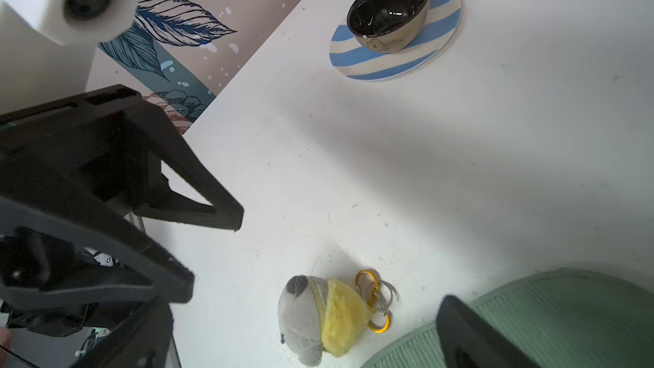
<question>Tool tip moves 82 centimetres along its heading. Still short of the dark-glazed bowl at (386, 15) afterwards?</question>
<answer>no</answer>
<question>Report the distance the orange S-shaped metal clip lies ahead of the fingertips along the gripper's heading. [cm] Digits only.</question>
<answer>11.9</answer>
<question>gap between jaw tips and the blue-striped plate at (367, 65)? [cm] Digits only.</question>
<answer>38.0</answer>
<question>I'm the arm. In my wrist camera, how far is the dark-glazed bowl above or below where I'm pointing? [cm] Digits only. Use signs: + is up.</question>
<answer>+8.3</answer>
<question>Sideways adjustment for the orange S-shaped metal clip? [cm] Digits only. Count right as positive.</question>
<answer>+7.0</answer>
